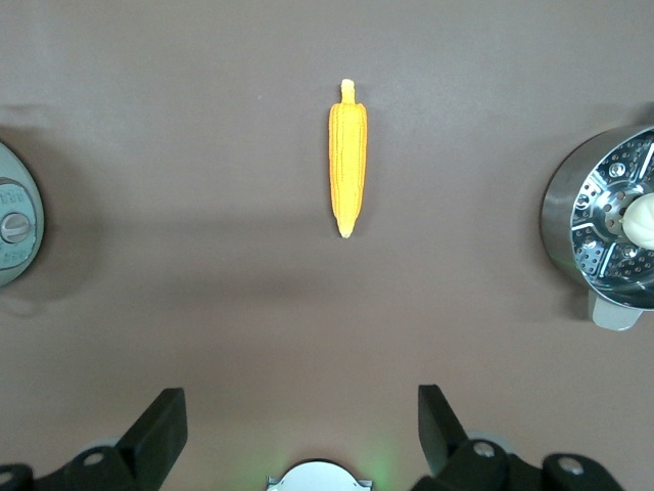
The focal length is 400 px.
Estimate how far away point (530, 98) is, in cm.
52.5
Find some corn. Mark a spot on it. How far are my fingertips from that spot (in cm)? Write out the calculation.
Where the fingertips would meet: pixel (303, 391), depth ≈ 16.4 cm
Corn: pixel (348, 118), depth ≈ 49.4 cm
Ahead = object depth - fingertip depth = 49.4 - 16.4 = 33.0 cm
Right of the fingertips ≈ 3.5 cm
Down from the fingertips ≈ -22.1 cm
Total distance = sqrt(ahead^2 + right^2 + down^2) = sqrt(33.0^2 + 3.5^2 + (-22.1)^2) = 39.9 cm
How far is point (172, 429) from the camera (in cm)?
13.8
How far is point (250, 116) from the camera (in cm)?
54.7
